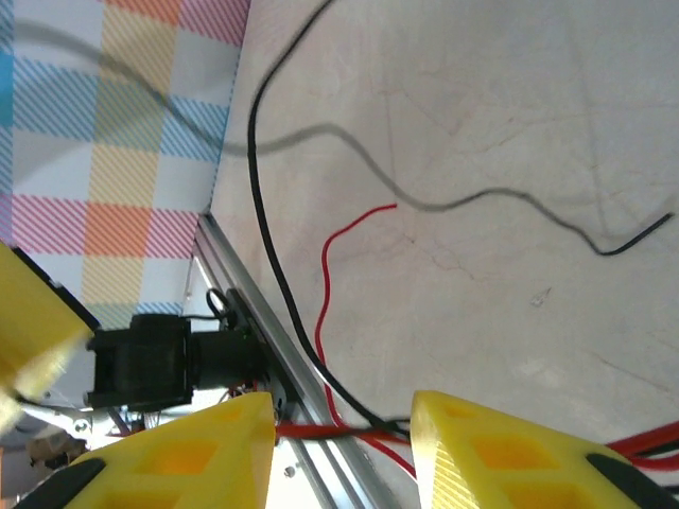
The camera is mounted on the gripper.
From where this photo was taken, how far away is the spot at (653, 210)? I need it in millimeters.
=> Approx. 153 mm
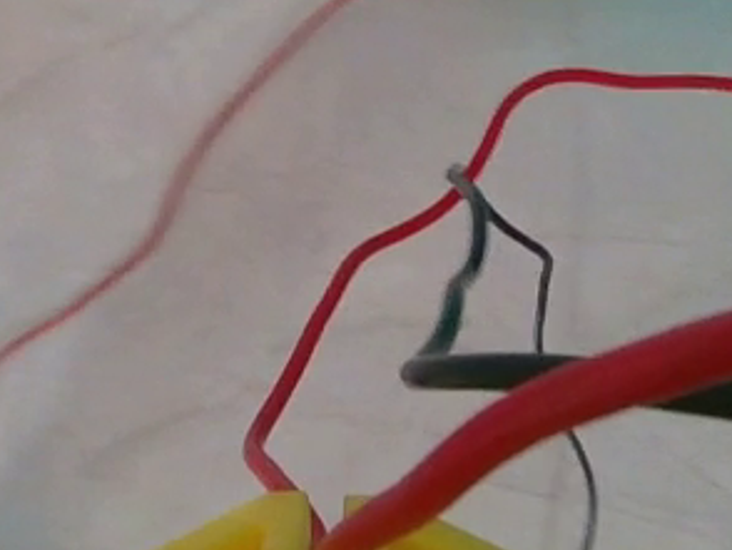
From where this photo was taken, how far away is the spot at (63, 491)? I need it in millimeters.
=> Approx. 514 mm
